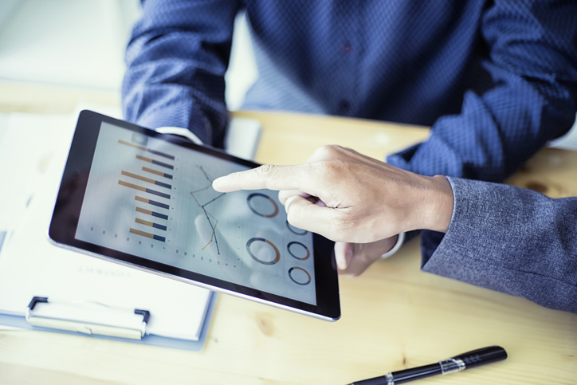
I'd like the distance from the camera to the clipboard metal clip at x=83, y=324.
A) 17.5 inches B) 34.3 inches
A
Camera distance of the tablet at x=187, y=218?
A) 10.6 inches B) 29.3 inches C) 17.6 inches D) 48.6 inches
C
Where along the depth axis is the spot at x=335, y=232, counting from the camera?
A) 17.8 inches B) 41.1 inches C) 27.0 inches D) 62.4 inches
A
